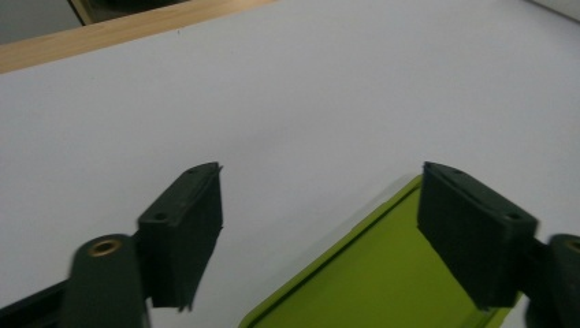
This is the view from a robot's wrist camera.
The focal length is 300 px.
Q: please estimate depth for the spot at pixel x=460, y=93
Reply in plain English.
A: The camera is 0.25 m from the spot at pixel x=460, y=93.
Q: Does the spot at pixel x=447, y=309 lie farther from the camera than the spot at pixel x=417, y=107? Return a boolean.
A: false
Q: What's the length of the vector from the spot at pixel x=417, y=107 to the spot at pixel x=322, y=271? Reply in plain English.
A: Just about 0.16 m.
